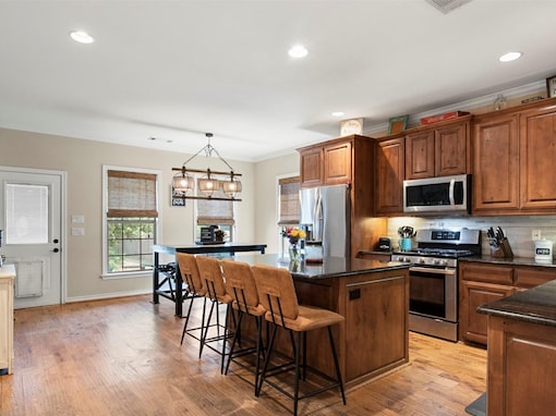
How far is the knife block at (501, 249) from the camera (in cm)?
388.7
